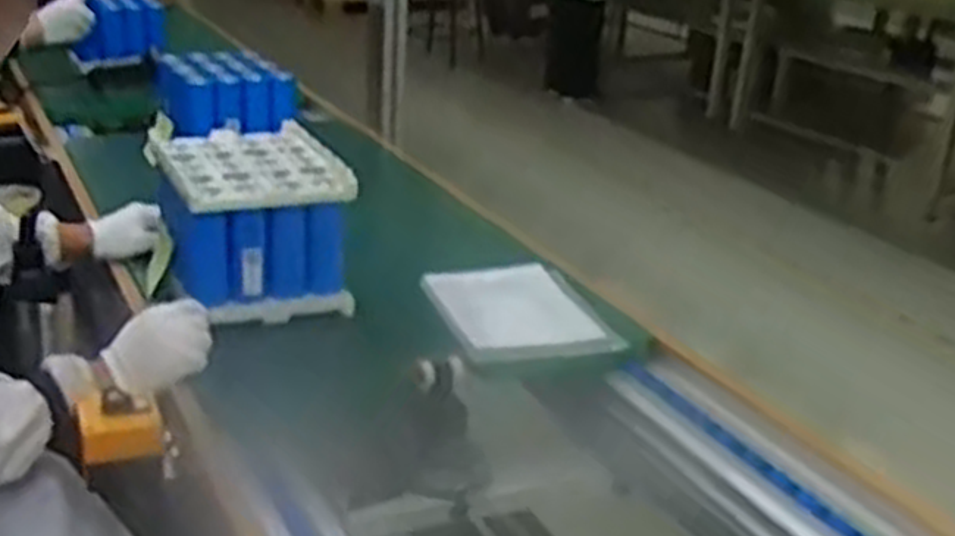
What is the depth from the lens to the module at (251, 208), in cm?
131.5
